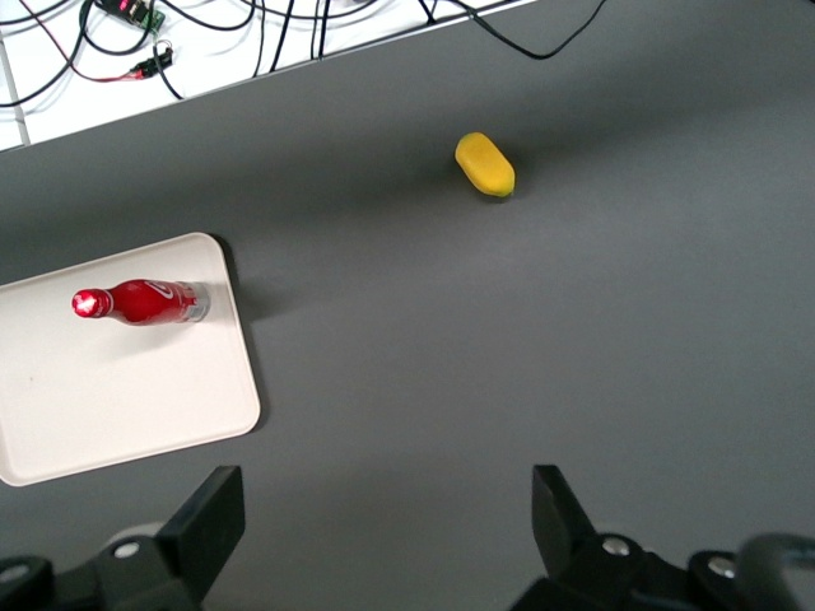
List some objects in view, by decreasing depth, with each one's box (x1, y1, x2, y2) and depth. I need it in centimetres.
white tray: [0, 233, 260, 486]; 65.4 cm
yellow mango: [455, 132, 516, 197]; 56.2 cm
red bottle: [73, 279, 210, 326]; 50.9 cm

